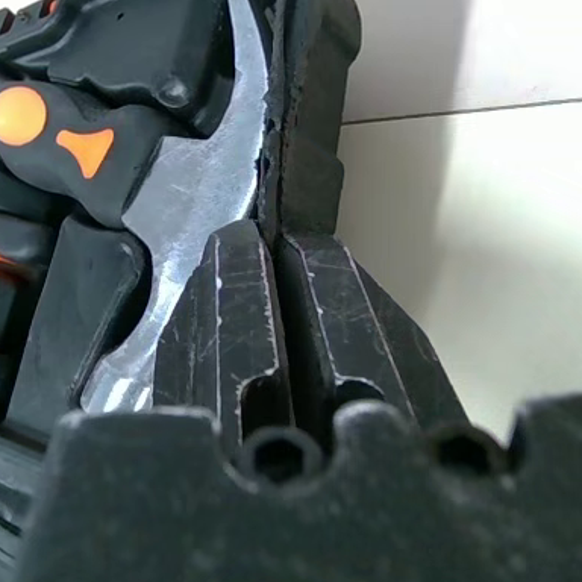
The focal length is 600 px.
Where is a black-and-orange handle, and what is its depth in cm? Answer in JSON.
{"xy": [78, 149], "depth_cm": 14.9}
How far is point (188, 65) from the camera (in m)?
0.141
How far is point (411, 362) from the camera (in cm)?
6.5
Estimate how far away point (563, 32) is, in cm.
13.0
